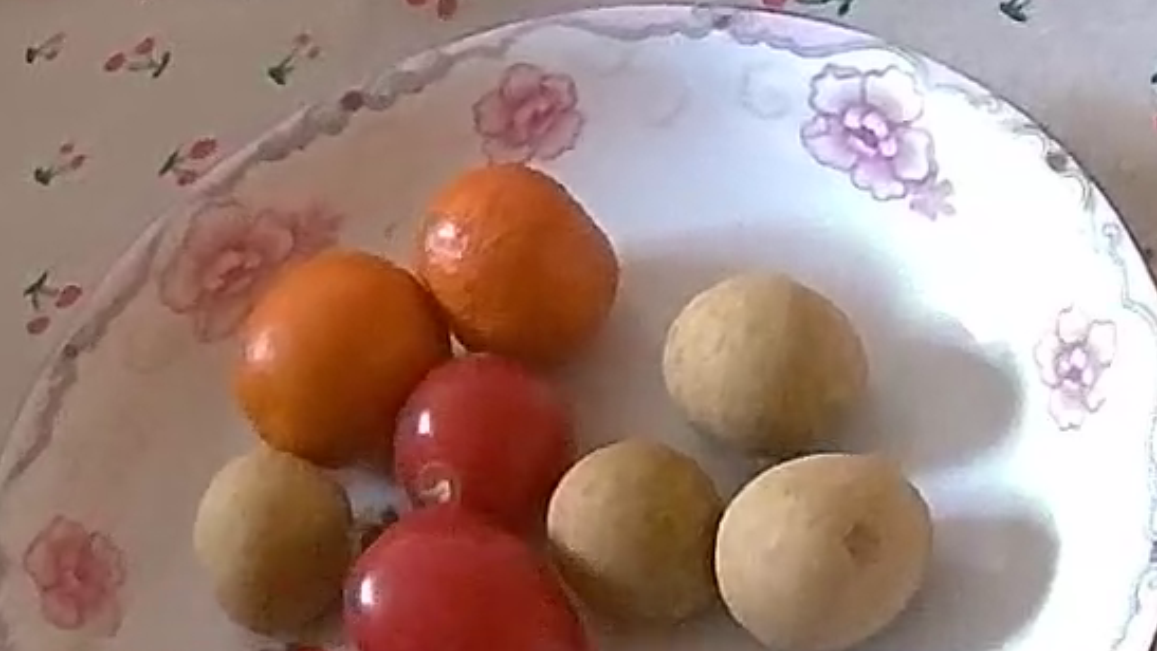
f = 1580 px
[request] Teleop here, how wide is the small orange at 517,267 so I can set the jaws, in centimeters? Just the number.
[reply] 3.4
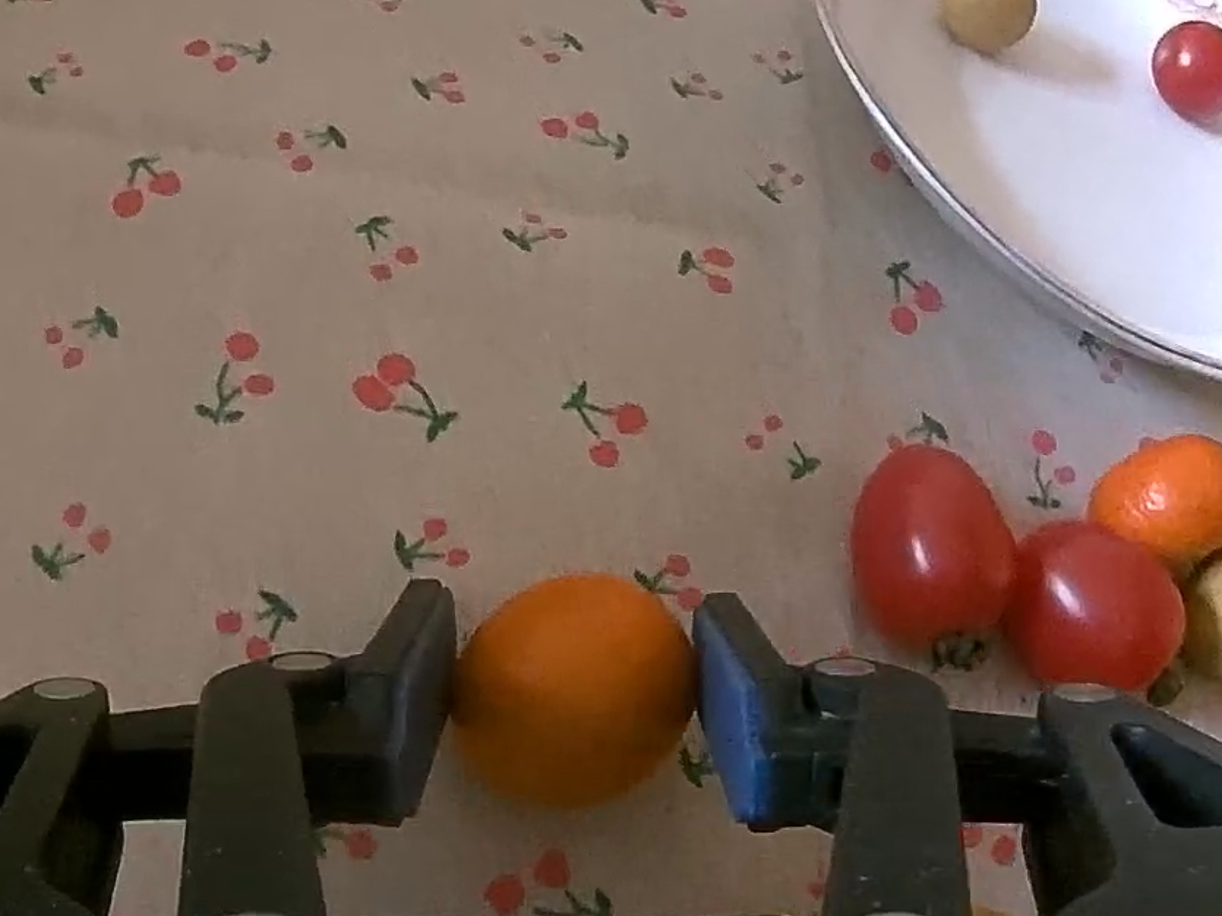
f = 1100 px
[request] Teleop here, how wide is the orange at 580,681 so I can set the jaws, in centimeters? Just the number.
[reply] 3.4
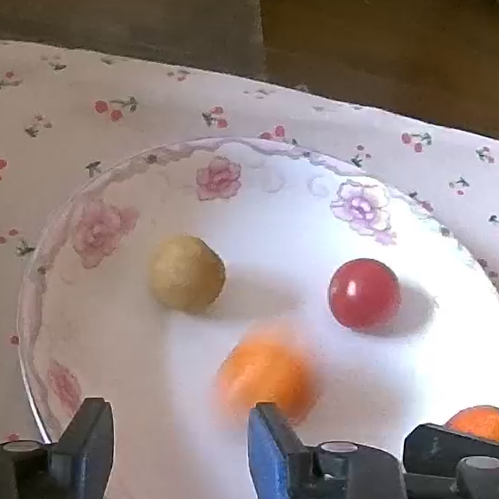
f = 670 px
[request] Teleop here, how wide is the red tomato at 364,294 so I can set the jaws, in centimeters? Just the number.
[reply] 2.8
